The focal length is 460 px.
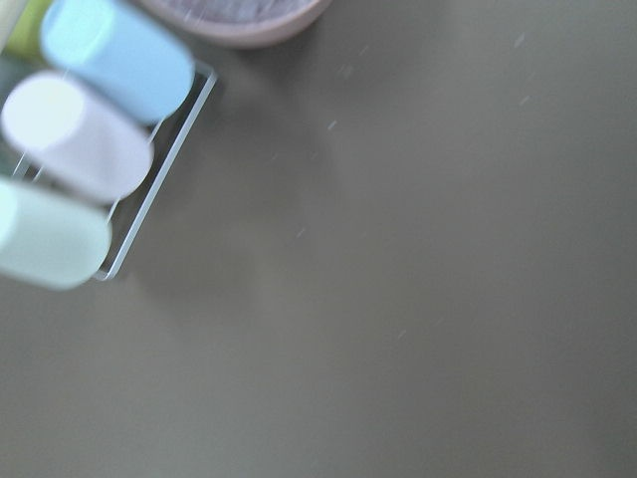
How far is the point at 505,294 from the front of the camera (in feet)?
1.39

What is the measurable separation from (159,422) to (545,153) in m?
0.44

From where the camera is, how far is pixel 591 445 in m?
0.41

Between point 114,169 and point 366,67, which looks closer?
point 114,169

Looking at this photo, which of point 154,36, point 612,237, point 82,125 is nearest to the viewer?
point 82,125

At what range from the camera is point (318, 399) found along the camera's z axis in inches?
16.98

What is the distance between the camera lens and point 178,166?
0.44 metres

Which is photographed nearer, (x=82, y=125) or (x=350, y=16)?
(x=82, y=125)

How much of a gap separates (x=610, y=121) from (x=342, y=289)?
0.946 feet

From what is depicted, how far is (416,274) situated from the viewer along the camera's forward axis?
42.8 cm

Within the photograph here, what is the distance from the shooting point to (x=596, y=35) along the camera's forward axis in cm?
42.3

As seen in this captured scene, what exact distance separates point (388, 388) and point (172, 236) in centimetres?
24.8

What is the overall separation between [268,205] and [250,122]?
80mm

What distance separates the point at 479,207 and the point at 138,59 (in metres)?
0.31

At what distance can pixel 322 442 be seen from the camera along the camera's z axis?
16.95 inches

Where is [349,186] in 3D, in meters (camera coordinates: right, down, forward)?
(0.029, -0.051, 0.433)

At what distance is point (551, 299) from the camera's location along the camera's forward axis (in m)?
0.42

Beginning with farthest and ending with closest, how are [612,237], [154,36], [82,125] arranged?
[612,237]
[154,36]
[82,125]

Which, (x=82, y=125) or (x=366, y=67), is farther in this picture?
(x=366, y=67)

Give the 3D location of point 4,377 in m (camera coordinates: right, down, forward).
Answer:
(-0.306, 0.132, 0.448)

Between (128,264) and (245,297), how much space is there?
4.59 inches

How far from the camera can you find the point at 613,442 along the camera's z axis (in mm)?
414

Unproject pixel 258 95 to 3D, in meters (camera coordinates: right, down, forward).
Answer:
(-0.057, -0.139, 0.439)
